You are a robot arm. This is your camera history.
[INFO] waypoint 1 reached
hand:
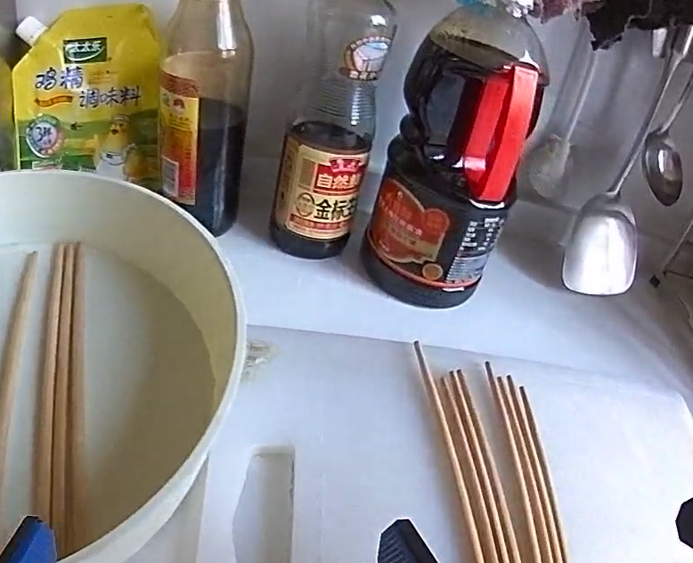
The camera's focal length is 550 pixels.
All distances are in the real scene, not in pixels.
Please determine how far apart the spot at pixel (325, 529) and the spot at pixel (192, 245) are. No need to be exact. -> about 17 cm
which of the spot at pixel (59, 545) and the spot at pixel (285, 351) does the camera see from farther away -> the spot at pixel (285, 351)
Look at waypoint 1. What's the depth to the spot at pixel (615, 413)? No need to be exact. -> about 37 cm
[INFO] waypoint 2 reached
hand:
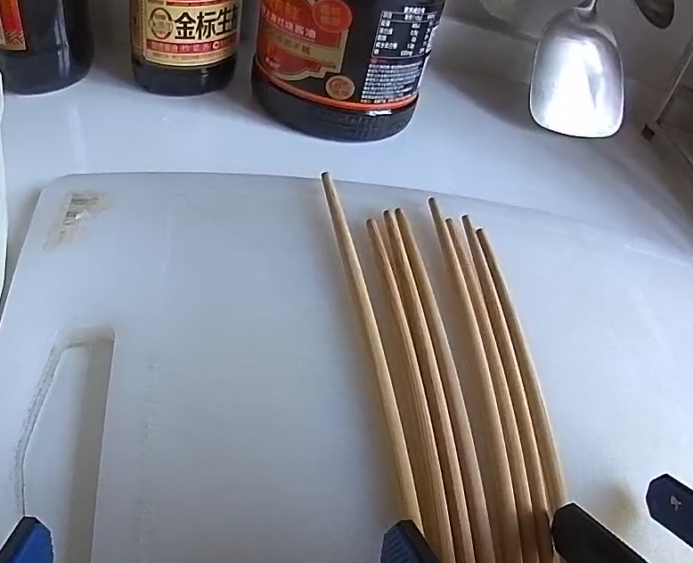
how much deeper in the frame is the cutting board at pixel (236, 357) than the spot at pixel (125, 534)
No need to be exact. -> about 5 cm
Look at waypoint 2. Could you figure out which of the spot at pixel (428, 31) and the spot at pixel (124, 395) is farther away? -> the spot at pixel (428, 31)
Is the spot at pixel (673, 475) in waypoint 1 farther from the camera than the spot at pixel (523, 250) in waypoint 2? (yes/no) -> yes
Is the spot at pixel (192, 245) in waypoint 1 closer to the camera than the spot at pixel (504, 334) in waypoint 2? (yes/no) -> no
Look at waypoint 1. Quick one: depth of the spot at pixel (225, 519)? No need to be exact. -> about 25 cm
